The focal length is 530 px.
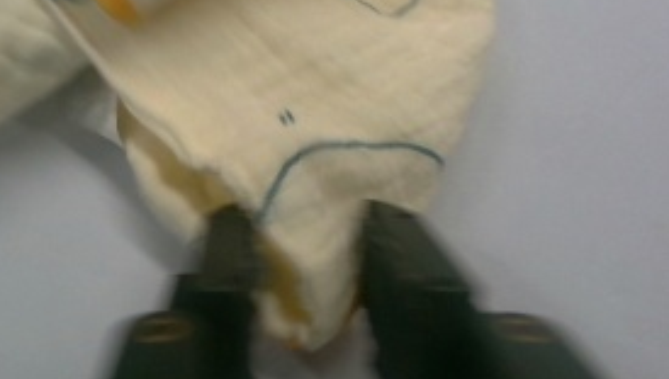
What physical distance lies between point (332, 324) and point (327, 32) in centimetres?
6.6

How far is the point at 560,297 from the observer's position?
0.414 feet

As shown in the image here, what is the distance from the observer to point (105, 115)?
0.128 meters

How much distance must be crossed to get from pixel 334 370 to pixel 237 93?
63 millimetres

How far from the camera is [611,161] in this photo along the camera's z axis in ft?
0.478

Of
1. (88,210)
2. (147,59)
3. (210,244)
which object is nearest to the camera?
(210,244)

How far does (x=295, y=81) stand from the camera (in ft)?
0.366

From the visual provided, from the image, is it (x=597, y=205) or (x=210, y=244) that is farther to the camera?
(x=597, y=205)

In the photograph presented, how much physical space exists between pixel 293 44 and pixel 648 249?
0.095 meters

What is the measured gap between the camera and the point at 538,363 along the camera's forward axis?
0.211ft

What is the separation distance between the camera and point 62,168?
136 millimetres

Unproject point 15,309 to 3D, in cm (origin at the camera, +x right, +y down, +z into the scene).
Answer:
(-7.6, 2.9, 11.6)

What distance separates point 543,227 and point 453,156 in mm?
28

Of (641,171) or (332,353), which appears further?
(641,171)

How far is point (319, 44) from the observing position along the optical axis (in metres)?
0.119

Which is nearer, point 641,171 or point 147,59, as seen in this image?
point 147,59

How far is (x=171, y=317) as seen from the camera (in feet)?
0.224

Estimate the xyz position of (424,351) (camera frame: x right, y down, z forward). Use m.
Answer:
(0.012, 0.022, 0.073)

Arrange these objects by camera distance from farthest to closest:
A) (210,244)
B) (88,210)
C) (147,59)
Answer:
(88,210)
(147,59)
(210,244)

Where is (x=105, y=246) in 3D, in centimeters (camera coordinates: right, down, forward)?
(-5.7, 1.4, 12.5)

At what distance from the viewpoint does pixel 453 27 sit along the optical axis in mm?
134

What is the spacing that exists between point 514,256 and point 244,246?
2.92 inches

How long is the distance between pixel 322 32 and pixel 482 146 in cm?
5.4
